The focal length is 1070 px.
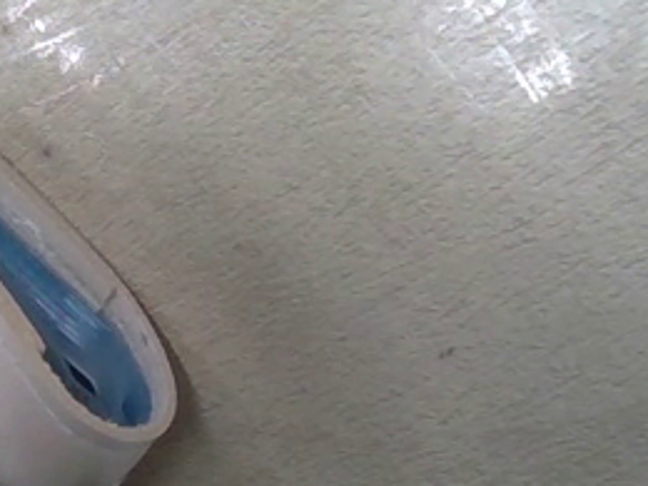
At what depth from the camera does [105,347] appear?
13.4cm

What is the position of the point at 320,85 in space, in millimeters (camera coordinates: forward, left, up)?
(127, 1, 18)

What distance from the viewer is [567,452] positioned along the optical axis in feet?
0.421

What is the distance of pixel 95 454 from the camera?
5.07 inches

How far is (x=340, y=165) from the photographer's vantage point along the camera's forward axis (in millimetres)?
128

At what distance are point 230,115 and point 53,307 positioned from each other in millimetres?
33

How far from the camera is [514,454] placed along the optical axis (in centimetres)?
13.0

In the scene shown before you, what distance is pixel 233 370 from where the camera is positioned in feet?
0.451

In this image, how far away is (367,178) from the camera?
128 millimetres

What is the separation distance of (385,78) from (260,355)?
0.037 metres

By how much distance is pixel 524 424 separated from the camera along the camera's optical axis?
0.129 meters

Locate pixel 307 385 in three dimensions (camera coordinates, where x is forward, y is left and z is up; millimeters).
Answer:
(135, 2, -18)

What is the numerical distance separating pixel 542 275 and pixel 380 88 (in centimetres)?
2.7

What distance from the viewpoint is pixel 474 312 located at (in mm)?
128

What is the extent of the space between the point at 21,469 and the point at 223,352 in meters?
0.030

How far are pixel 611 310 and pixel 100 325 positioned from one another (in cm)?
6.0

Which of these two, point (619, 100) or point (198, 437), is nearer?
point (619, 100)

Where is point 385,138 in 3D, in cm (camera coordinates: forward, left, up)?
(12.6, -0.6, 1.2)
